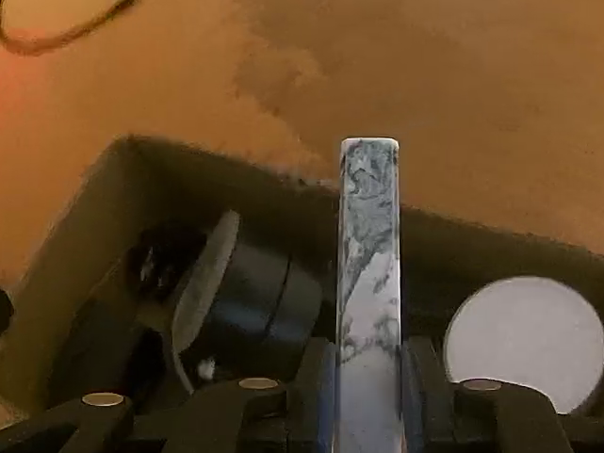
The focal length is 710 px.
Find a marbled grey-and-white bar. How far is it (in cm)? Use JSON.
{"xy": [368, 306], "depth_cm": 13.4}
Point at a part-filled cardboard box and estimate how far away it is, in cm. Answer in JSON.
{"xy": [143, 183], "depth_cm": 31.4}
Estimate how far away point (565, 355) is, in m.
0.21
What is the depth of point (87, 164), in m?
0.40
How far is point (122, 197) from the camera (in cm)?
30.5
